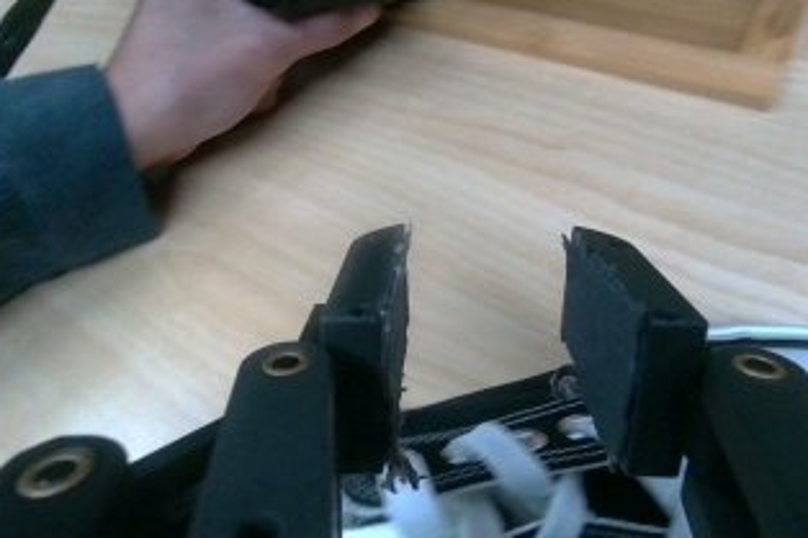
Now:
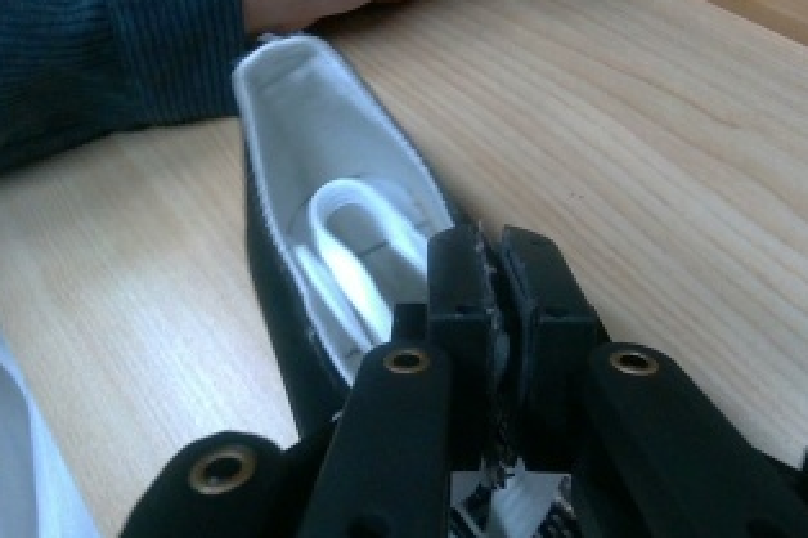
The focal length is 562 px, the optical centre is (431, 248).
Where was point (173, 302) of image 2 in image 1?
[126, 422]
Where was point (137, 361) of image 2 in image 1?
hidden
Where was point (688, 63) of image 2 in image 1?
[515, 106]
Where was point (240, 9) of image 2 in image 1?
[130, 152]
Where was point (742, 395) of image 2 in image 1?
hidden
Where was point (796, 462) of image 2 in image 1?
hidden
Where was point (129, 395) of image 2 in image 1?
hidden
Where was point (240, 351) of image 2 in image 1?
hidden
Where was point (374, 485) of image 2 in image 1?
on the gripper
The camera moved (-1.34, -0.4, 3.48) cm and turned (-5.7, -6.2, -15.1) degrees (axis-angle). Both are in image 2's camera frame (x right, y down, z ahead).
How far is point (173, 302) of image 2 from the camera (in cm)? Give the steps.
In image 1: (126, 422)
Lens distortion: small
Without the rotation = (126, 422) rotated by (5.7, 6.2, 15.1) degrees = (180, 285)
Parallax in y = 285 − 302 = -17 px
Pixels from centre = 285 − 248 = 37 px
Depth = (focal length × move down − pixels from centre × move ahead) ÷ parallax = (562 × (-0.4) − 37 × 3.48) ÷ (-17) = (-224.8 − 128.76) ÷ (-17) = -353.56 ÷ (-17) = 20.8 cm
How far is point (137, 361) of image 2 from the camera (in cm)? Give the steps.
In image 1: hidden, so can't triangulate
Depth by eye ≈ 20.4 cm
